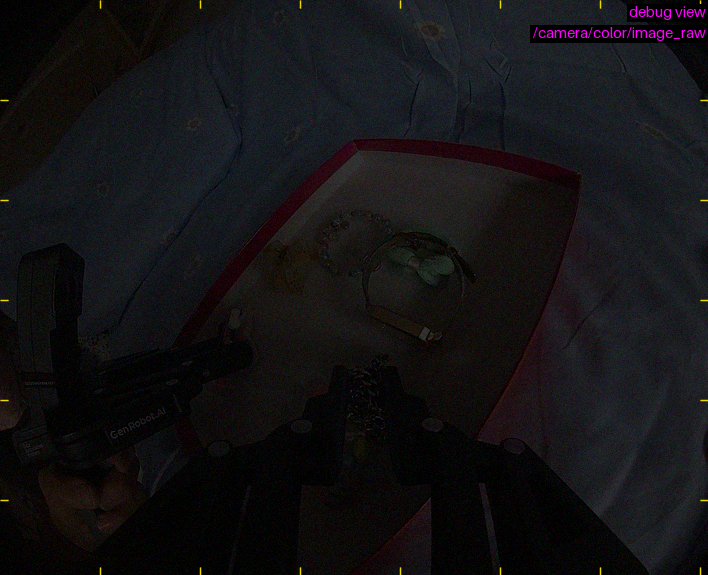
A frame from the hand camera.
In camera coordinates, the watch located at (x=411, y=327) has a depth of 12.1 centimeters.
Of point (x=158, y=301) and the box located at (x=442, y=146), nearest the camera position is the box located at (x=442, y=146).
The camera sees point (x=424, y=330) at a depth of 11.9 centimeters.
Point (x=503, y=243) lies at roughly 14.7 centimeters from the camera.
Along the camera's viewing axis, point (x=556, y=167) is 12.7 centimeters out.
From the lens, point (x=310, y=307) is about 18.2 centimeters away.
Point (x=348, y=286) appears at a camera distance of 17.9 centimeters.
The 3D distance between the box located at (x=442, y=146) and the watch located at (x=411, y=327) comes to 15.4 centimeters.
